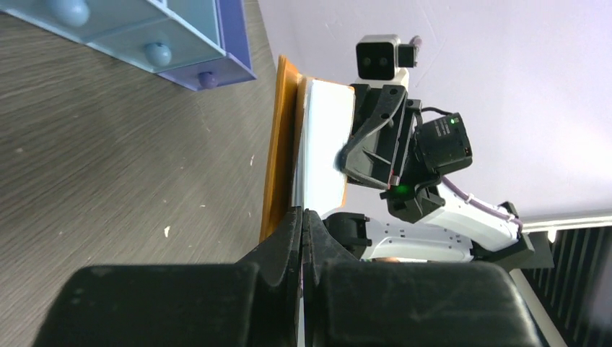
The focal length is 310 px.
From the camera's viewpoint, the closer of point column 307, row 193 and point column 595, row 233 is point column 307, row 193.
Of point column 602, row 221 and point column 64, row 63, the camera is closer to point column 64, row 63.
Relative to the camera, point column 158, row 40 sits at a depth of twenty-three centimetres.
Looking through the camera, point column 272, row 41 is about seventy centimetres away.
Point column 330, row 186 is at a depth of twenty-three centimetres.
